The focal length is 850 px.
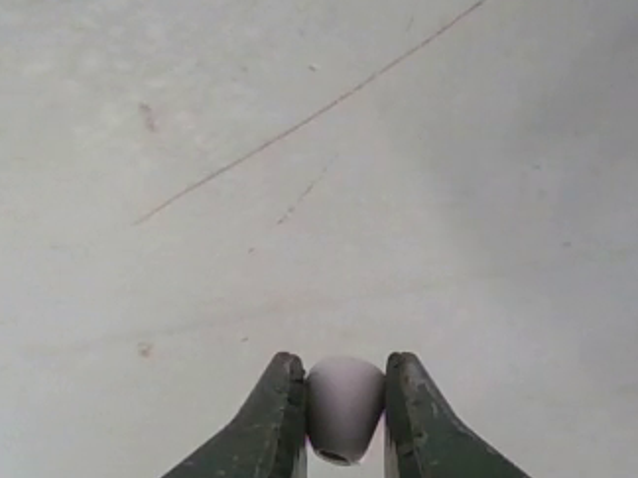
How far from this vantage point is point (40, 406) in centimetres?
23.1

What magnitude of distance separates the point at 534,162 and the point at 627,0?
3.9 cm

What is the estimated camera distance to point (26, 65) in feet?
0.609

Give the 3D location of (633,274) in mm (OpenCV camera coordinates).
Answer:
(75, 9, 200)

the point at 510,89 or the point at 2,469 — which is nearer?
the point at 510,89

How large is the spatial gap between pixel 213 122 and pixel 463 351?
8.4cm

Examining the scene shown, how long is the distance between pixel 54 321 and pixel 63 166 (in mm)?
44

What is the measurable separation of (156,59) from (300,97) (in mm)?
31

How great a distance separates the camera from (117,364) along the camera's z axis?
0.731 ft

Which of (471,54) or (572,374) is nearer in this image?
(471,54)

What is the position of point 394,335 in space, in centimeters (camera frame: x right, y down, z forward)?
(1.9, 2.4, 21.3)

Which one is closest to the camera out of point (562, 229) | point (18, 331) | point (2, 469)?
point (562, 229)

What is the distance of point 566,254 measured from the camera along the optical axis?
0.654 feet

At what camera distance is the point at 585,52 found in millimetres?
177

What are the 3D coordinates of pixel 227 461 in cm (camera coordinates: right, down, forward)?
(-1.0, 2.5, 9.4)

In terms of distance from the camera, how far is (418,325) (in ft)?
0.693

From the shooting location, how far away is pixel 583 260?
7.86 inches

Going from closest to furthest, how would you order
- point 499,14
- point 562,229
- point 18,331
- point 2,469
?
point 499,14
point 562,229
point 18,331
point 2,469

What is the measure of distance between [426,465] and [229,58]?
11.5 cm

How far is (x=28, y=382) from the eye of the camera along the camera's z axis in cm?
22.7

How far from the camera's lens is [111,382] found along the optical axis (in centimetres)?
22.6

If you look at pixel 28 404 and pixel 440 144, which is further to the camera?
pixel 28 404

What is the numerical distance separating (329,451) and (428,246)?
7.4 cm
